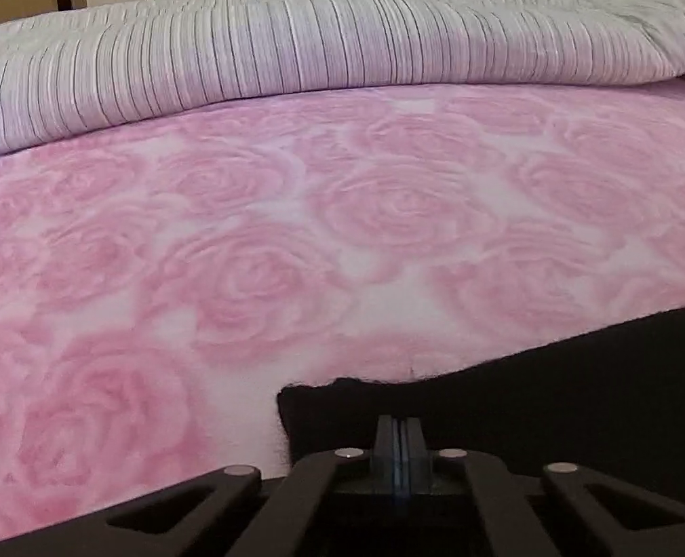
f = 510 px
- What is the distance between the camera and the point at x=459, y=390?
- 18.5 centimetres or so.
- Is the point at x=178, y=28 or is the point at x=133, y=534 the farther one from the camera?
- The point at x=178, y=28, by depth.
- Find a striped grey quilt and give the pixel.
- x=334, y=39
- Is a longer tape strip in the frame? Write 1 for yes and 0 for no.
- 0
